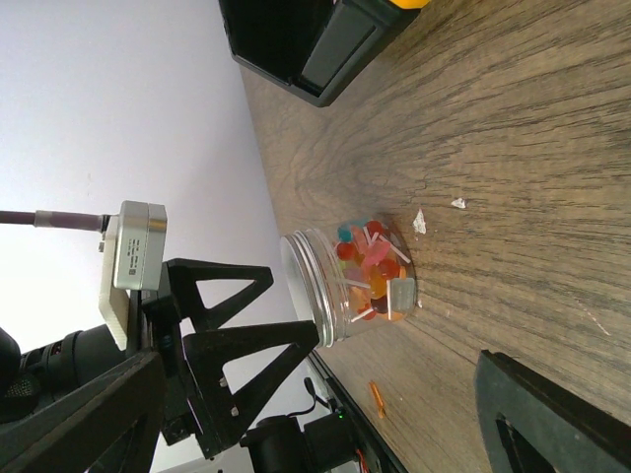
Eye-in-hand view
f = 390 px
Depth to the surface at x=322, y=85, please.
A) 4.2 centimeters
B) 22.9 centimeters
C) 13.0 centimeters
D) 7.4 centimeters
B
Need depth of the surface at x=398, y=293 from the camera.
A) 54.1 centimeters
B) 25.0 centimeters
B
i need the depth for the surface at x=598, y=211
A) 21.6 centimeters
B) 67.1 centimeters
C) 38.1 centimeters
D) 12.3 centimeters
D
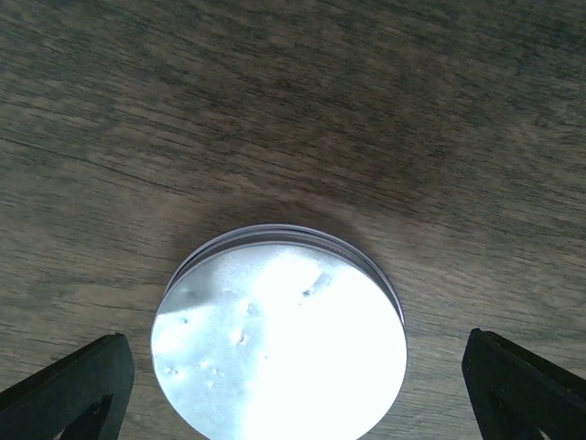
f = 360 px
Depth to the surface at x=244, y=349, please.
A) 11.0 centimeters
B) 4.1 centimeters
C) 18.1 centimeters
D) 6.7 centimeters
A
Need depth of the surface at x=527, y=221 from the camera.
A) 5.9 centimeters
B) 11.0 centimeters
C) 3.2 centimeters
B
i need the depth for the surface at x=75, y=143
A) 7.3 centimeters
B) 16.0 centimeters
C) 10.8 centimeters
C
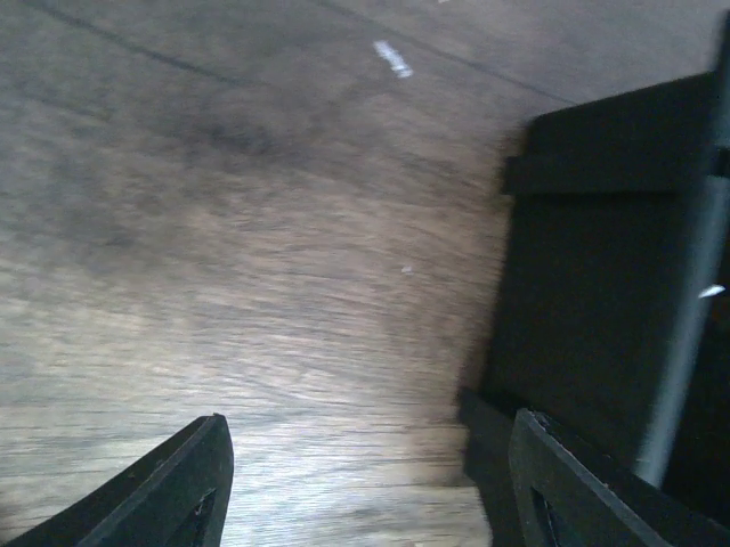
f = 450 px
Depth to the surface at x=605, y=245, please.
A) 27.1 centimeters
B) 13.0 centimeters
B
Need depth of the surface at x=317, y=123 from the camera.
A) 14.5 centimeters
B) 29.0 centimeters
A
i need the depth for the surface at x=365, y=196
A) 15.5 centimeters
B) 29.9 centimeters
A
